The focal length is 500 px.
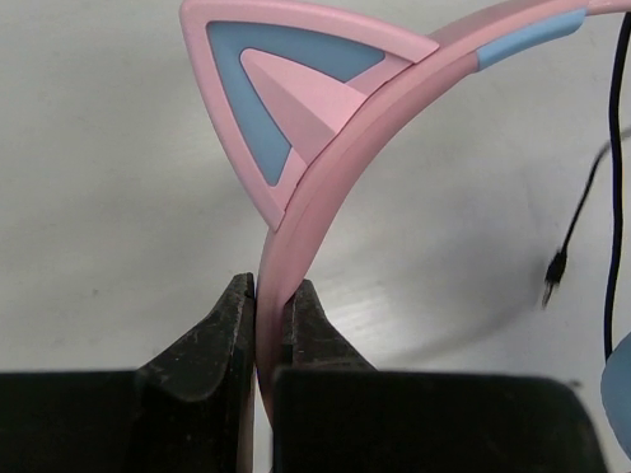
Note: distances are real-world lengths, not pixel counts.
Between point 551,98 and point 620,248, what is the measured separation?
0.098 metres

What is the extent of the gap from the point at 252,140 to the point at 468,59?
0.159 ft

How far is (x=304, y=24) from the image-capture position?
0.102 m

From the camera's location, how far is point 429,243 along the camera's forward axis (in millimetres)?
280

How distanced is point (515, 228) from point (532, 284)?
0.034 metres

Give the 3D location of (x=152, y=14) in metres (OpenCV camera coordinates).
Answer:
(-0.083, -0.113, 0.248)

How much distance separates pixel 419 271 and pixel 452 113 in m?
0.089

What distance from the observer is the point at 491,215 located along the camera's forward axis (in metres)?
0.285

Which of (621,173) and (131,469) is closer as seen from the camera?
(131,469)

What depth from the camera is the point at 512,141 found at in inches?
11.21

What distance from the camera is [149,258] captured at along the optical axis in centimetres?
25.5

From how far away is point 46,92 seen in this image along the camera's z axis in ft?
0.792

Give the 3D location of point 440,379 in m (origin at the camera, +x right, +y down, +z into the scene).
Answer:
(0.009, 0.010, 0.035)

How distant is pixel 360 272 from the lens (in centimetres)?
27.5

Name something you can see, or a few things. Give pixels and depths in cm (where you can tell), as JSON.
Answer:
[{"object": "thin black cable", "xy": [617, 179]}, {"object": "pink headband", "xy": [331, 140], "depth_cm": 11.1}, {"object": "pink-and-blue cat ear", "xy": [279, 102], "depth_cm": 10.8}]

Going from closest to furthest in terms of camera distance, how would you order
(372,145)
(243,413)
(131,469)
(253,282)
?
1. (131,469)
2. (243,413)
3. (372,145)
4. (253,282)

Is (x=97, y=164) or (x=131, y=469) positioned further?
(x=97, y=164)

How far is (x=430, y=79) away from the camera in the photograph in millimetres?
105
